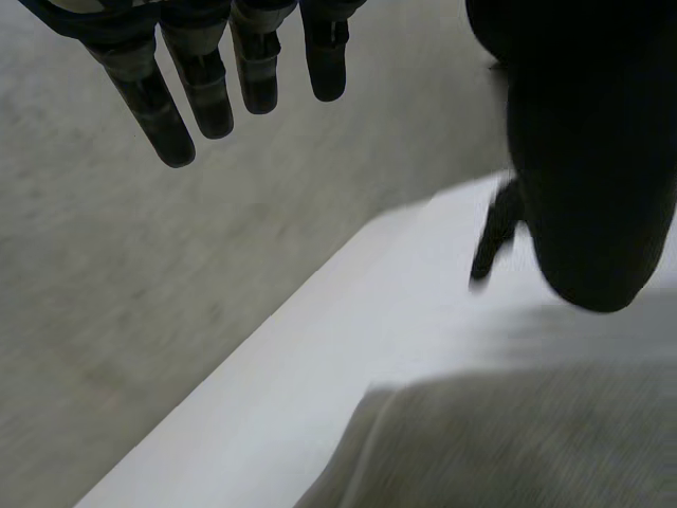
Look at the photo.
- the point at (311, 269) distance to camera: 84cm.
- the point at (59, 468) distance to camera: 52cm.
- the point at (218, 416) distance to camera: 51cm.
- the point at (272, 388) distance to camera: 50cm.
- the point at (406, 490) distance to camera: 27cm.
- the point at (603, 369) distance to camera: 27cm.
